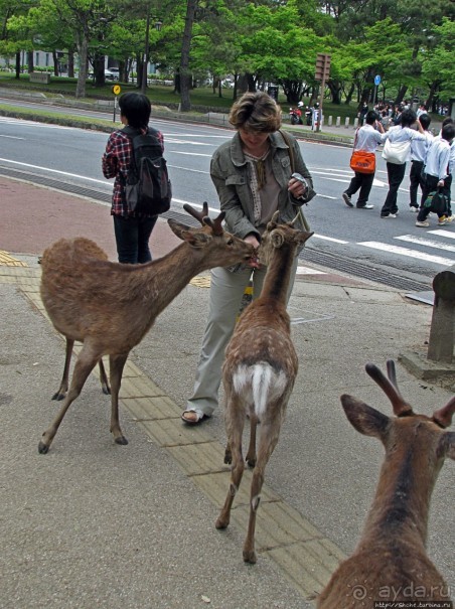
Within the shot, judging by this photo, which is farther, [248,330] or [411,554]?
[248,330]

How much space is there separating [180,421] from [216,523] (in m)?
1.24

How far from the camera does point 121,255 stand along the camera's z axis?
628 centimetres

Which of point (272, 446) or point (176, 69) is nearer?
point (272, 446)

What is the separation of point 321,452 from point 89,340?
1658 mm

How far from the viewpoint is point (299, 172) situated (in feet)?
16.2

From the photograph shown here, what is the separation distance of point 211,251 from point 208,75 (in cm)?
4855

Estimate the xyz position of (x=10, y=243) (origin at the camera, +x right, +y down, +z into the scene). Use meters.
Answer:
(-2.73, -0.77, 9.14)

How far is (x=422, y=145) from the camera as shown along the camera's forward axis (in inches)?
573

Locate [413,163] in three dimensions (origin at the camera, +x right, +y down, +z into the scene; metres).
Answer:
(3.76, -2.85, 14.68)

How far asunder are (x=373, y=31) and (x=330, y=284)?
155 ft

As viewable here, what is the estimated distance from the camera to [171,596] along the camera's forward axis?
318cm

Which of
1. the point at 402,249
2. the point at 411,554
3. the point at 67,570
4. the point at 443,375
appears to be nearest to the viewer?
the point at 411,554

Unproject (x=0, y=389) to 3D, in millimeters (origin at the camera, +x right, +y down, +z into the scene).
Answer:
(-1583, 590, 5059)

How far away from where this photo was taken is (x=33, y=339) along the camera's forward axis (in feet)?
19.7

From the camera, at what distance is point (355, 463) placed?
4.58 m

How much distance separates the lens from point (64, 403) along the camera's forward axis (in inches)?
175

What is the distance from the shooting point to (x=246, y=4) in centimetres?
4838

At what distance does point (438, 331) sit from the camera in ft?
20.4

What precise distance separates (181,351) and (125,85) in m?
59.0

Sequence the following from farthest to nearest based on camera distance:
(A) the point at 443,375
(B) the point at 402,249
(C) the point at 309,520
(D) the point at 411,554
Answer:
1. (B) the point at 402,249
2. (A) the point at 443,375
3. (C) the point at 309,520
4. (D) the point at 411,554

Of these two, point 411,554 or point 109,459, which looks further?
point 109,459

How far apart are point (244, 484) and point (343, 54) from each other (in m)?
50.8
